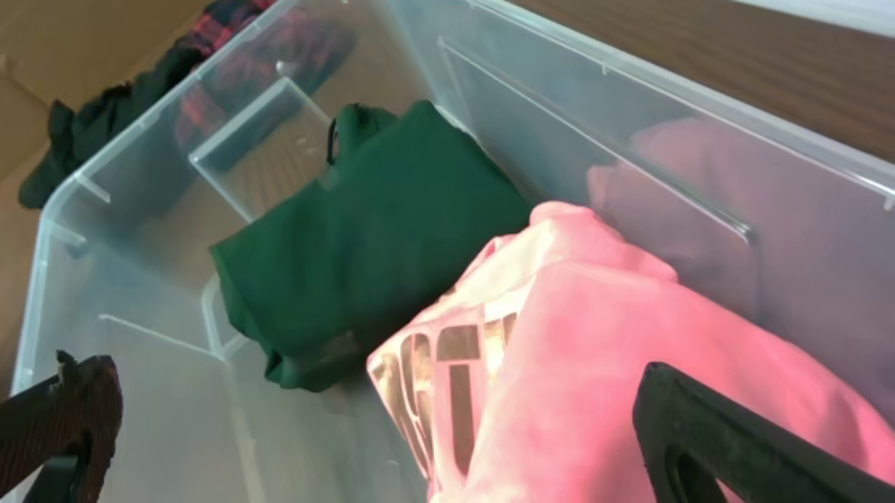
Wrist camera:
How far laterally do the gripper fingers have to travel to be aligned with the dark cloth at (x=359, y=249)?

1.1 cm to the left

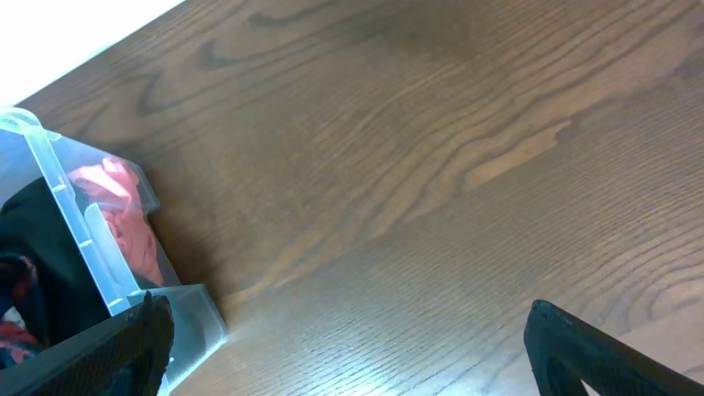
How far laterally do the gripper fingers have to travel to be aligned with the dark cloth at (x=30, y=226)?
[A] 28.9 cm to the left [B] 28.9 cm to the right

A

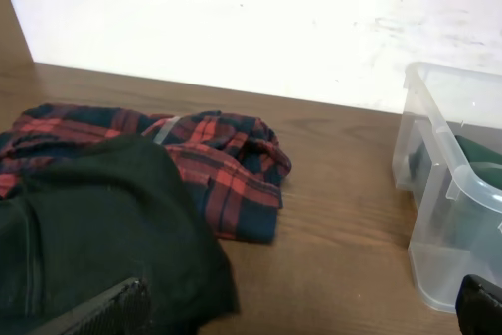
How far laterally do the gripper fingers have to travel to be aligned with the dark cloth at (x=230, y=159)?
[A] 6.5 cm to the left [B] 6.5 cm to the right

A

